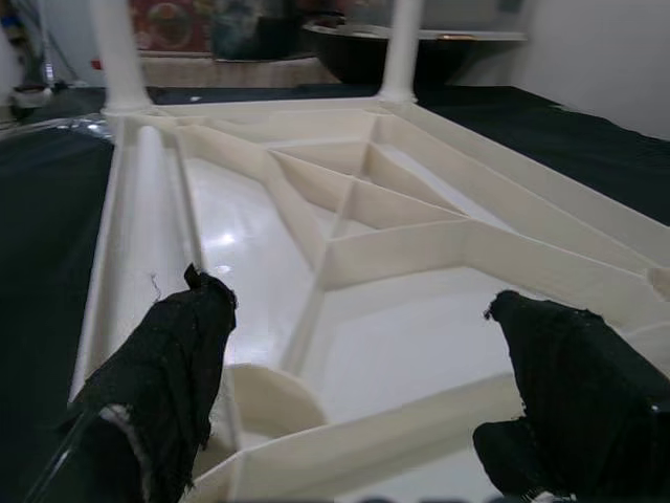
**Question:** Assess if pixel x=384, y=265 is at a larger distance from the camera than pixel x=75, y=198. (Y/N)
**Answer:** N

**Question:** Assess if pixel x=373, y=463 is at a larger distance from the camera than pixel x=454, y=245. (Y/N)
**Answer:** N

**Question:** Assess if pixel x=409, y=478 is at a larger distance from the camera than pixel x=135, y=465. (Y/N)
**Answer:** Y

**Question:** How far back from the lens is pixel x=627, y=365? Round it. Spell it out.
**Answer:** Seven centimetres

